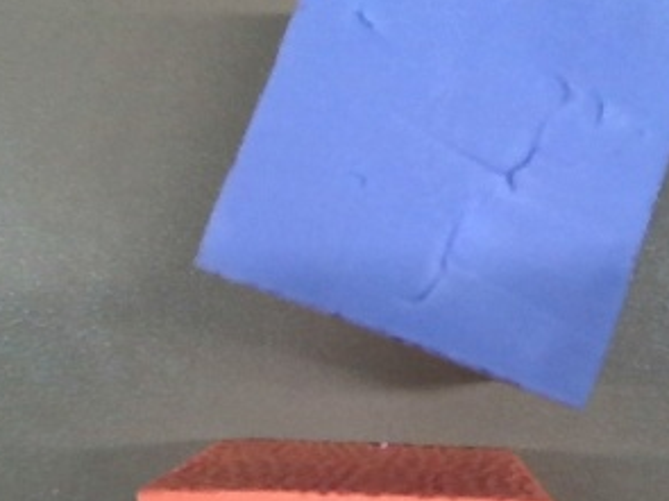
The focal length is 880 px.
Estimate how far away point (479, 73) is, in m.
0.12
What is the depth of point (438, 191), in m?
0.12
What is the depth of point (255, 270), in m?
0.12
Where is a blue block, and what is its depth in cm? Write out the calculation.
Position in the image: (445, 177)
Opposite edges: (275, 70), (649, 207)
Apparent span = sqrt((649 - 275)**2 + (207 - 70)**2) = 398 px
True span ~ 5.7 cm
Distance = focal length * true span / apparent span = 880 * 5.7 / 398 = 12.6 cm
